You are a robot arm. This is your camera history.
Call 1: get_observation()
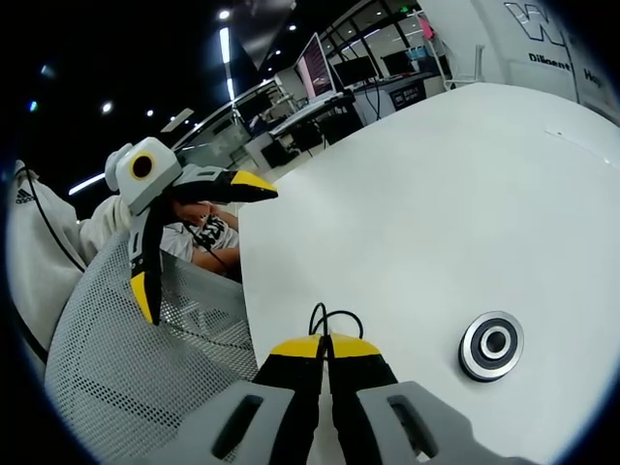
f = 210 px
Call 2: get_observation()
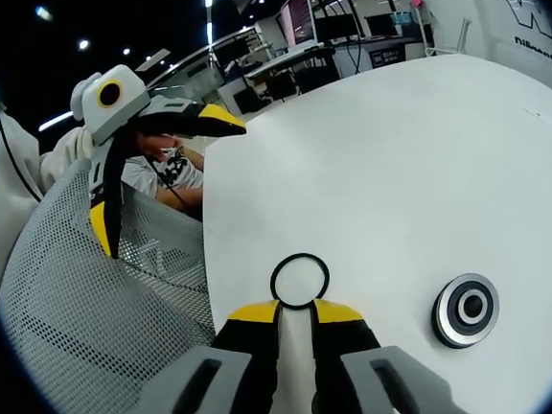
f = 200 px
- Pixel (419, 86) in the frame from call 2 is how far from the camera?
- About 279 mm.
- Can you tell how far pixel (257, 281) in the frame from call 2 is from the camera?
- It's 153 mm away.
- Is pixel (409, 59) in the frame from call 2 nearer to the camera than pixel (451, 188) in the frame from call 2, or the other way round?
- Closer: pixel (451, 188) in the frame from call 2
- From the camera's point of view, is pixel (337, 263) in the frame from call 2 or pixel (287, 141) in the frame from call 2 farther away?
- Pixel (287, 141) in the frame from call 2, it's more distant.
